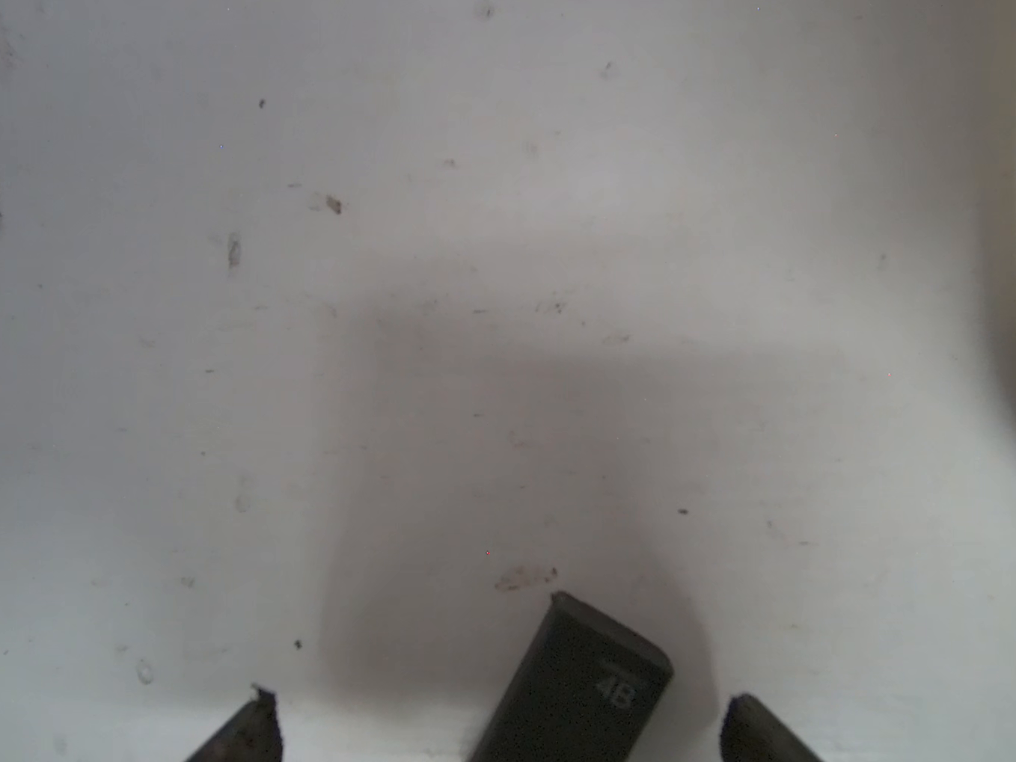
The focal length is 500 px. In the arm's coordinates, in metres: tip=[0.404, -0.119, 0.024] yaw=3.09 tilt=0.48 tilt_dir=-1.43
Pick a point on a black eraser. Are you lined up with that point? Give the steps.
Black eraser: pixel (562, 735)
Going straight down, the gripper lands at: (495, 709)
Gap right in the picture ≈ 0.013 m
Gap up in the picture ≈ -0.004 m
Picture right, in the arm's axes = (cos(yaw), sin(yaw)) = (cos(3.09), sin(3.09)) = (-0.999, 0.052)
Picture up, in the arm's axes = (-sin(yaw), cos(yaw)) = (-0.052, -0.999)
Move = gap right × picture right + gap up × picture up = 0.013 × (-0.999, 0.052) + (-0.004) × (-0.052, -0.999) = (-0.013, 0.005) m
Goal = tip + move = (0.404, -0.119) + (-0.013, 0.005) = (0.391, -0.114) m
Length of the move = √((-0.013)² + 0.005²) = 0.014 m
Lined up (within 0.02 m)? 0.014 < 0.02, so yes
